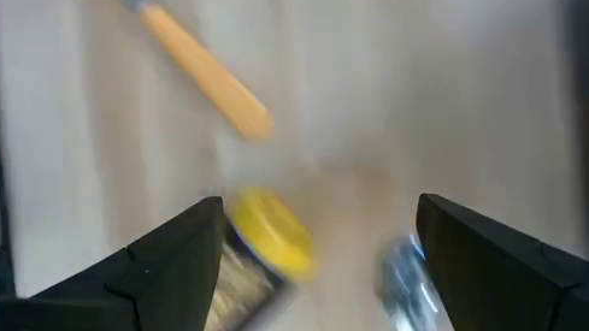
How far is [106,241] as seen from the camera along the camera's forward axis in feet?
0.75

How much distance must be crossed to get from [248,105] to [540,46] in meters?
0.15

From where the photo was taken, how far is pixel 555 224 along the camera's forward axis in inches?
7.23

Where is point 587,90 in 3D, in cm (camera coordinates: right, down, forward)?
(13.7, -3.5, 18.1)

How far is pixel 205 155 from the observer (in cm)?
21.7

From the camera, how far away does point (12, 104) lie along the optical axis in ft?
0.79

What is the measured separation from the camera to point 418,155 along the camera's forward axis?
19.5cm

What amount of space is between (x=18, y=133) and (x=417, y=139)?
0.24m

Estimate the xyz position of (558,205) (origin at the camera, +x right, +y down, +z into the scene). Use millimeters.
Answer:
(123, 19, 183)

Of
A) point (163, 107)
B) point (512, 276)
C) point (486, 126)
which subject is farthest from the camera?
point (163, 107)

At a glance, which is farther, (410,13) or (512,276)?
(410,13)

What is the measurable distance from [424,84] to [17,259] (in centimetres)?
25.7

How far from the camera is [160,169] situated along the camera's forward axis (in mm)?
222

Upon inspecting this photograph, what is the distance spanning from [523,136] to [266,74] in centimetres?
13.1

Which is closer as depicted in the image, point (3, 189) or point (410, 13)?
point (410, 13)

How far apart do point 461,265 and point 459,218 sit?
1.0 cm

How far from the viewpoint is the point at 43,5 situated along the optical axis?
0.24 meters

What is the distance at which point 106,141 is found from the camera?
0.23 meters

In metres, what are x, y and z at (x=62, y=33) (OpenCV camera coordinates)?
(-0.142, -0.081, 0.234)

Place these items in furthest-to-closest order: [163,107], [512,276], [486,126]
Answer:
1. [163,107]
2. [486,126]
3. [512,276]

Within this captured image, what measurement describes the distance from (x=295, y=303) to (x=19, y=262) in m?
0.17

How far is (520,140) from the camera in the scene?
18.6 cm
